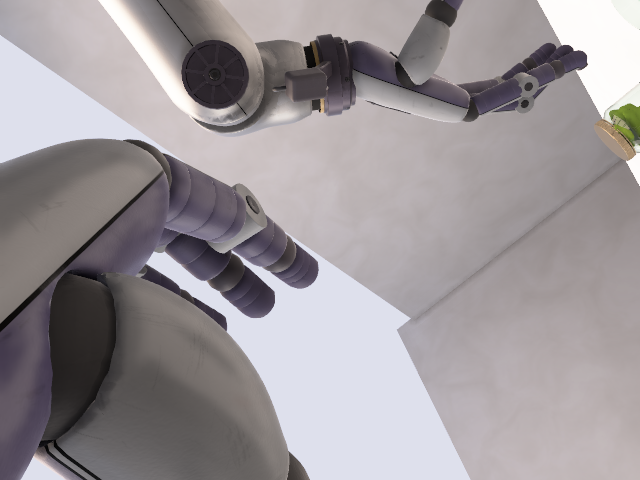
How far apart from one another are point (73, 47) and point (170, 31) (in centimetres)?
305.4

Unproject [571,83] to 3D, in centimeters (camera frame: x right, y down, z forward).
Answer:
(185.2, -115.2, 402.4)

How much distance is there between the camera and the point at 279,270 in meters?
0.203

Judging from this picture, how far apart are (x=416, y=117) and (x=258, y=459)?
3929mm

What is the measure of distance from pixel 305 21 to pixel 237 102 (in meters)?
3.091

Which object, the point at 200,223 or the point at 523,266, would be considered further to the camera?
the point at 523,266

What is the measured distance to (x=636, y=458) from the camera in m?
3.577

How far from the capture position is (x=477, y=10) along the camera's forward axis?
11.392 feet

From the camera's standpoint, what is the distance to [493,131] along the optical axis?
4112mm

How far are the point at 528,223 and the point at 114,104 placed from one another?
353.4 cm

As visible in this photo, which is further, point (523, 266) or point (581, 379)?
point (523, 266)

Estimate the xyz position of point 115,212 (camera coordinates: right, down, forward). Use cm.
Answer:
(-3.7, -0.5, 9.8)

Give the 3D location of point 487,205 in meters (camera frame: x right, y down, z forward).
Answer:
(1.405, -0.289, 4.584)

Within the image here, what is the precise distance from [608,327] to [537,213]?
1172 mm

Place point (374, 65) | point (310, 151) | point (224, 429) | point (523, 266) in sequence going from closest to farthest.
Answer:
point (224, 429) < point (374, 65) < point (310, 151) < point (523, 266)

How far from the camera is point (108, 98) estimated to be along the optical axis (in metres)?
3.209

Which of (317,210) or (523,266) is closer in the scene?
(317,210)

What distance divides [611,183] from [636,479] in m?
2.334

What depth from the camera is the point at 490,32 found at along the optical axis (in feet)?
11.786

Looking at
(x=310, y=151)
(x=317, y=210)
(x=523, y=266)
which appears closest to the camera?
(x=310, y=151)

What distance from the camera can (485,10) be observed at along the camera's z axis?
3.487m

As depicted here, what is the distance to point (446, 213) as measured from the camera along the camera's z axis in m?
4.517

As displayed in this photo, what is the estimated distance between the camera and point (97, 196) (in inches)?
3.77
